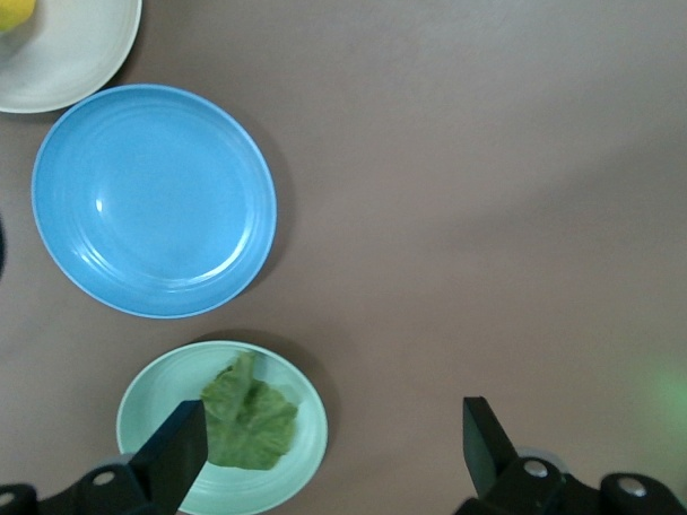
TCP lateral offset to the blue plate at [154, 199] (centimetres; count right as positive): -17.2
TCP lateral offset to the lettuce (centimetres; positive means right): -10.1
fingers to the blue plate forward along the gripper's axis (centimetres): 23.2
axial distance tip to the lettuce (centimetres): 25.6
